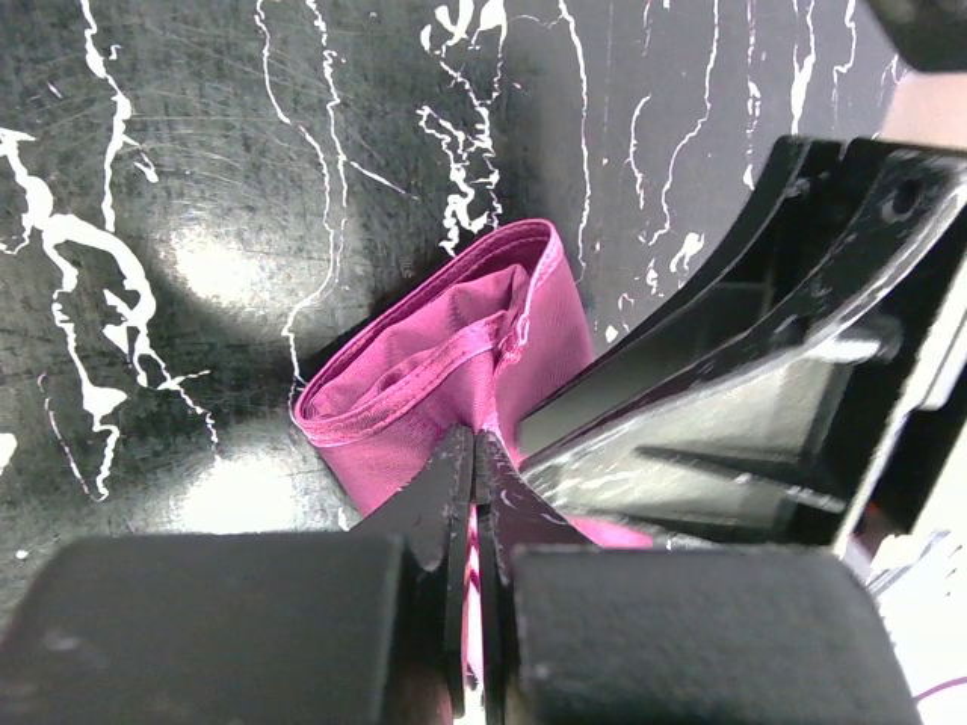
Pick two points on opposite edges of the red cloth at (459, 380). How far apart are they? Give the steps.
Physical span: about 8.7 cm
Edge pixels: (337, 476), (577, 290)
Apparent span = sqrt((577 - 337)^2 + (476 - 290)^2) = 304 px
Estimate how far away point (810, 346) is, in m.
0.125
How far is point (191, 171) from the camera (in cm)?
13.6
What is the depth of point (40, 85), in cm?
11.7
